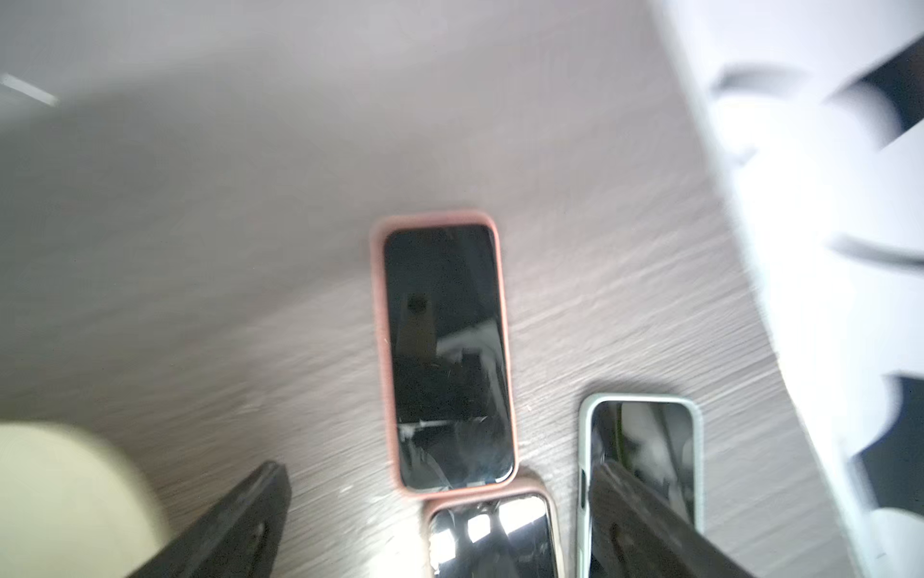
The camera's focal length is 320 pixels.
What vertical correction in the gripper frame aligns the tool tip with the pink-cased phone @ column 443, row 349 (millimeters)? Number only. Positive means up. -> -27
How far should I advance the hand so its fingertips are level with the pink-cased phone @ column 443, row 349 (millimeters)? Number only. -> 93
